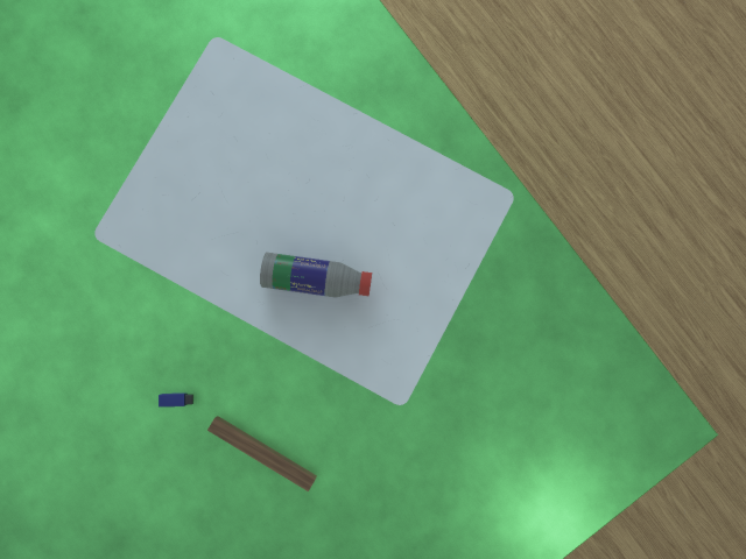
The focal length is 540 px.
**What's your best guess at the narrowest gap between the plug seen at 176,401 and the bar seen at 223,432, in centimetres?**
3.4 centimetres

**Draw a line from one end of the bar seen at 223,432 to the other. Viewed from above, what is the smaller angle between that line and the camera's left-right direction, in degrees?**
30 deg

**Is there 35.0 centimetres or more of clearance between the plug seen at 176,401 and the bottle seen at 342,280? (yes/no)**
No

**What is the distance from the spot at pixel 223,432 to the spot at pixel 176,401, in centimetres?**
7.0 centimetres

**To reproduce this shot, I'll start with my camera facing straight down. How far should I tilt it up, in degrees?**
6 deg

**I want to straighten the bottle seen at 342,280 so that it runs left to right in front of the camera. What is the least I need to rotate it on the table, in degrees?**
8 deg

